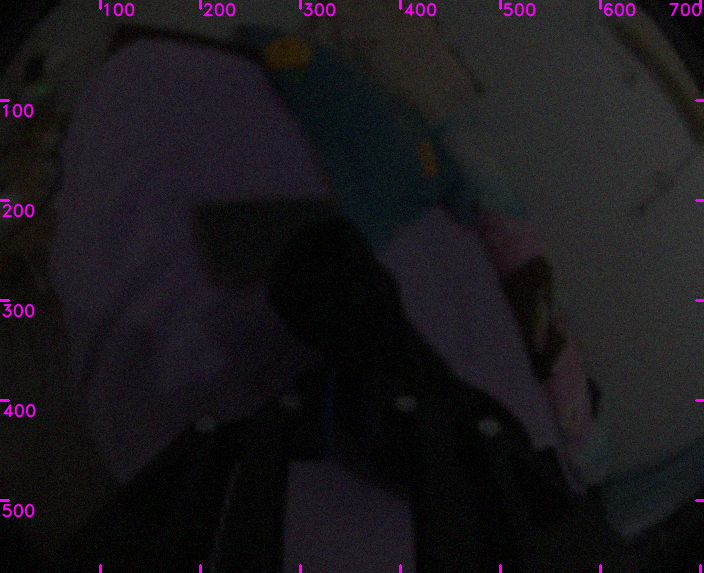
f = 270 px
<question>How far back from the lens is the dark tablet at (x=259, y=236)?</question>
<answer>22.2 centimeters or so.</answer>
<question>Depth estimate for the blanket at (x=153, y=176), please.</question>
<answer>The blanket at (x=153, y=176) sits about 17.2 centimeters away.</answer>
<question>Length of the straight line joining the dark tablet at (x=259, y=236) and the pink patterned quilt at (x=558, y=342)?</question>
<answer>They're about 101.3 centimeters apart.</answer>
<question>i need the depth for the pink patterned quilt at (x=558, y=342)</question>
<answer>Approximately 74.3 centimeters.</answer>
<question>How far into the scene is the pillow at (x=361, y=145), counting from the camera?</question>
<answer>Its depth is about 33.6 centimeters.</answer>
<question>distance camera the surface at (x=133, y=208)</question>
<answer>I'd say 15.4 centimeters.</answer>
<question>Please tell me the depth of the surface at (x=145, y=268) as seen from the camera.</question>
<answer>I'd estimate 15.0 centimeters.</answer>
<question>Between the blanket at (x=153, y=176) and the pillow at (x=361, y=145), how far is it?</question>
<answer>approx 26.6 centimeters</answer>
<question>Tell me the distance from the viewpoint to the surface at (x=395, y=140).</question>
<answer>The depth is 38.8 centimeters.</answer>
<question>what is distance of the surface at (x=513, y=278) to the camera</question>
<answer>Roughly 78.6 centimeters.</answer>
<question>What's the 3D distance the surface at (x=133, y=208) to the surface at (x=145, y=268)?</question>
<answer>The distance is about 5.3 centimeters.</answer>
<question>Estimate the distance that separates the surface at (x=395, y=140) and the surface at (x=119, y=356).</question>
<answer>My estimate is 44.5 centimeters.</answer>
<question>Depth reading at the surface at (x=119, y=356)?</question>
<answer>Roughly 11.6 centimeters from the viewpoint.</answer>
